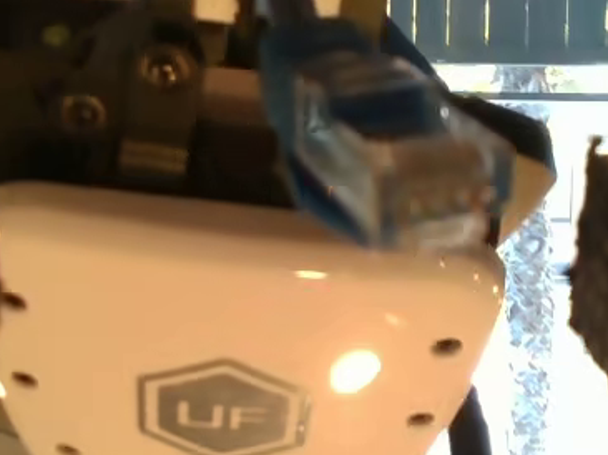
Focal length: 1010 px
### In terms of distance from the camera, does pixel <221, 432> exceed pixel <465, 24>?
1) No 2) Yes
1

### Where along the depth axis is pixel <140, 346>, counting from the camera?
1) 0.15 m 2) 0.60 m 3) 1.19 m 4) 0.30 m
1

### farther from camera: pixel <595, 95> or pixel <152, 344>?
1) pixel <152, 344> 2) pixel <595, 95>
2

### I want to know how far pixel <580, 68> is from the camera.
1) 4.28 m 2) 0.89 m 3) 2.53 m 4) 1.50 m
3

